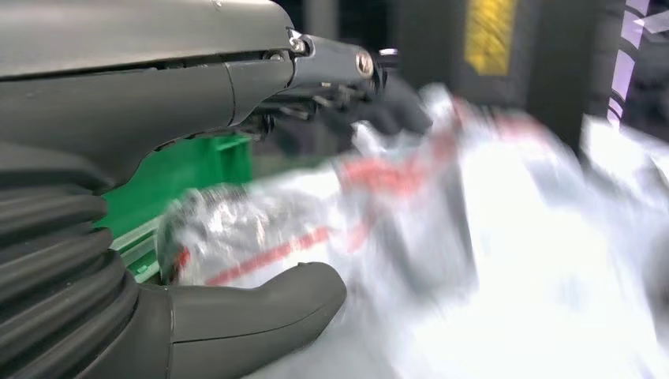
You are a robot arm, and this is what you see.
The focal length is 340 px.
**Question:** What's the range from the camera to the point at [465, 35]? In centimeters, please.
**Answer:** Roughly 24.6 cm

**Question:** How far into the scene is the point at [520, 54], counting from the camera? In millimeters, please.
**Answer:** Roughly 242 mm

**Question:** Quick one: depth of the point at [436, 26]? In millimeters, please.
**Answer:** Roughly 248 mm

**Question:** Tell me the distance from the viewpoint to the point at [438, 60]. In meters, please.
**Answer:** Roughly 0.255 m

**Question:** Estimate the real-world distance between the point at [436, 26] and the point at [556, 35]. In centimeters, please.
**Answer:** Roughly 8.2 cm

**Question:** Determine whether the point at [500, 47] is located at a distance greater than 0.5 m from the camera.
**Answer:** No

